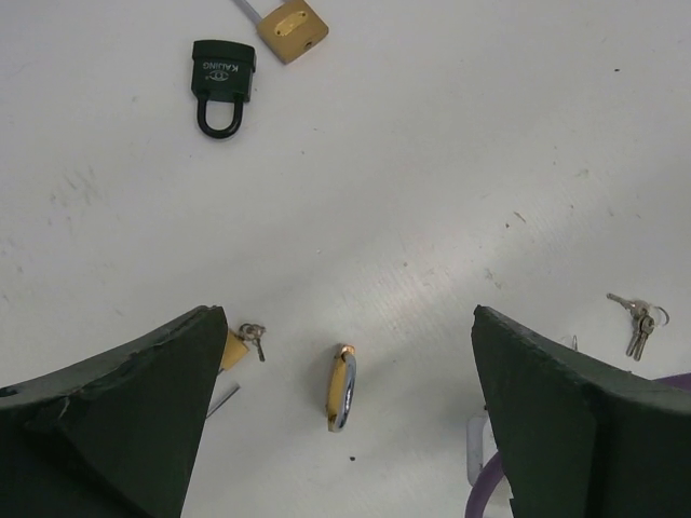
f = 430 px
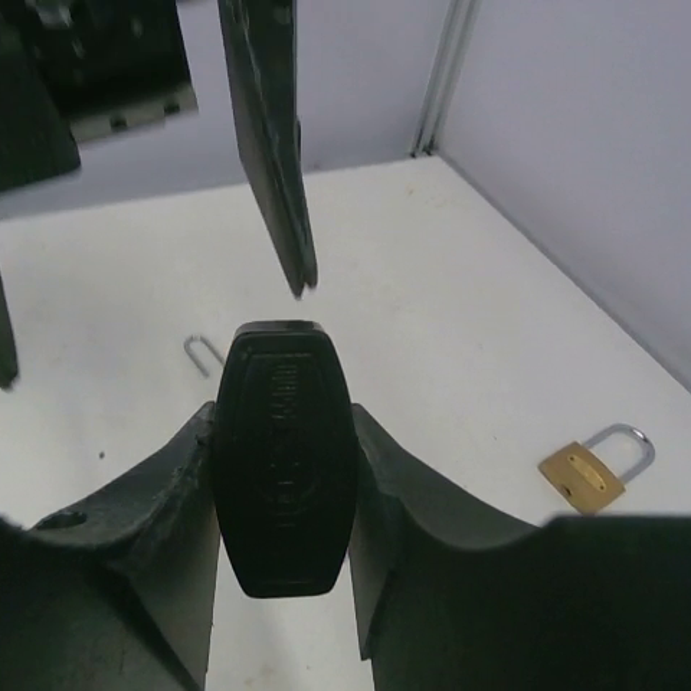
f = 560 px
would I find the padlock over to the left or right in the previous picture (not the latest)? Left.
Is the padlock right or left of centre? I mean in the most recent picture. Right.
